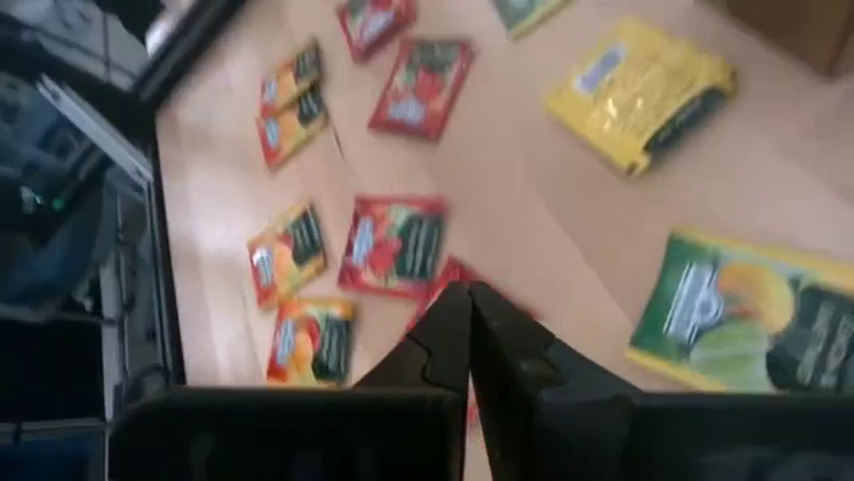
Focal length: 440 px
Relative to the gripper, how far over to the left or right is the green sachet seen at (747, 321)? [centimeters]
right 11.9
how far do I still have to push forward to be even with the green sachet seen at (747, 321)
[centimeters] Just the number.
5.4
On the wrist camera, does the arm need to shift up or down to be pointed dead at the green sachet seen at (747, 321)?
down
